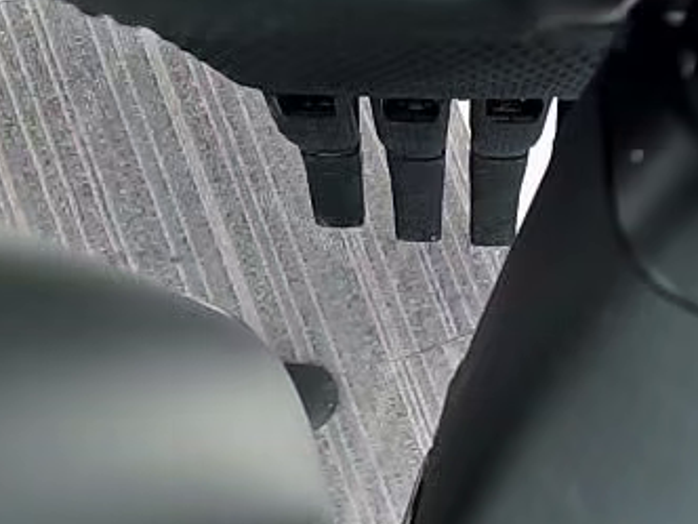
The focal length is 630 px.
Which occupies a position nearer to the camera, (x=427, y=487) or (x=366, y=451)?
(x=427, y=487)

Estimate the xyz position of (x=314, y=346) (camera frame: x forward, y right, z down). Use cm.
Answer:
(62.7, -3.1, 8.2)

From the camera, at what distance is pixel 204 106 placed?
0.670 metres

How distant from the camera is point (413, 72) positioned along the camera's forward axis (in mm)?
77

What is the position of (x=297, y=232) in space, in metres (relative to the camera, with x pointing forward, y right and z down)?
(0.648, -0.048, -0.029)

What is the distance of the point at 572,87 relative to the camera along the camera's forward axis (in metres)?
0.075

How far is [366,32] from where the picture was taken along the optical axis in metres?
0.065

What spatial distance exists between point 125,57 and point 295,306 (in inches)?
11.60

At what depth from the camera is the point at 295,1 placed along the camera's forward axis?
0.059 metres

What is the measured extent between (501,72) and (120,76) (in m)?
0.659

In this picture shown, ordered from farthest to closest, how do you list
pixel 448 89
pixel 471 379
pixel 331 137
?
1. pixel 331 137
2. pixel 448 89
3. pixel 471 379

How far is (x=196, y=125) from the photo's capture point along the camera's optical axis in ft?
2.183

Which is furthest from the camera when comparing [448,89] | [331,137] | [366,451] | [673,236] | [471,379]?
[366,451]

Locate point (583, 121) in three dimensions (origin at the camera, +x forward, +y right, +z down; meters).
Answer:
(0.048, 0.019, -0.011)

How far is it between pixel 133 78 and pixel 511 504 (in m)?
0.682

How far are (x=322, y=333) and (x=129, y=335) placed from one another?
56.6 cm

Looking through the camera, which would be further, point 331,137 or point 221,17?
point 331,137

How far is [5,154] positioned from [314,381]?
1.147 feet

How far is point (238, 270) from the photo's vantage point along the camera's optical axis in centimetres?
63.9

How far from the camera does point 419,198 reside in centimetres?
18.0

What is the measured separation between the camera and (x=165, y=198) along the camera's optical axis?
0.650 metres

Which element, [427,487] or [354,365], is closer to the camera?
[427,487]
